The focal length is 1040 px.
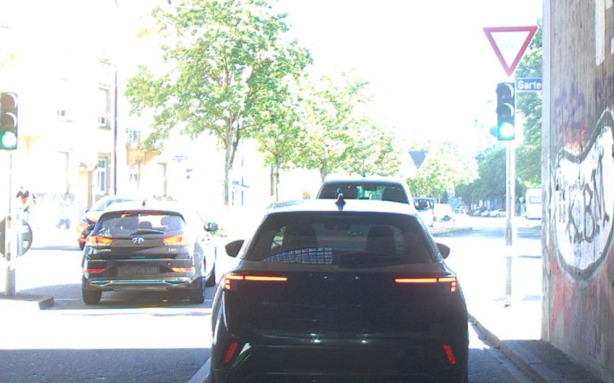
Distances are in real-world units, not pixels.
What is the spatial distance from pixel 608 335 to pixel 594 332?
556 millimetres

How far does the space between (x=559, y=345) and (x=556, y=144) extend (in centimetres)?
201

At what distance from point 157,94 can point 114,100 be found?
587 centimetres

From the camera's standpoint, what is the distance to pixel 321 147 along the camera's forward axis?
65.5m

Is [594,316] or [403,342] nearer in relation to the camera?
[403,342]

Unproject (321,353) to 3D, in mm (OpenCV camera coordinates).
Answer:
(90, 962, 6485)

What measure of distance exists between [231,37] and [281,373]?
44799mm

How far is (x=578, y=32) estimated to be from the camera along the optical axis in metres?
9.86

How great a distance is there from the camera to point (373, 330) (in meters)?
6.46

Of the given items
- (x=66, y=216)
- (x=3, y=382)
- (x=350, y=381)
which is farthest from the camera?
(x=66, y=216)

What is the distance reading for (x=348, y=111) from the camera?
72.7m

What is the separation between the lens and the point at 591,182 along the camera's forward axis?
9.34m

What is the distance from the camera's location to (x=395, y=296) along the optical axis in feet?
21.4

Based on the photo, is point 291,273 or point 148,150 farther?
point 148,150

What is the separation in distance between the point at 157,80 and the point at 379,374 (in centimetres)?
4740

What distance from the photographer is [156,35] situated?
53.5 metres

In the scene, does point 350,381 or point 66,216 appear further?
point 66,216

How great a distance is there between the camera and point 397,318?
649 cm

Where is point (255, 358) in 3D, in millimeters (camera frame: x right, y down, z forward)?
(-319, 1005, 6604)

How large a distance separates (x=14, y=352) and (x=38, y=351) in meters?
0.24

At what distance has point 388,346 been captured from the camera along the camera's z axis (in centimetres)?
645

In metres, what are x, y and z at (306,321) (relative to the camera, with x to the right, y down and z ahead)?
(0.00, 0.78, 6.51)

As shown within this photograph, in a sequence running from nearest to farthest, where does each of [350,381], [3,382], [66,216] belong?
[350,381] < [3,382] < [66,216]
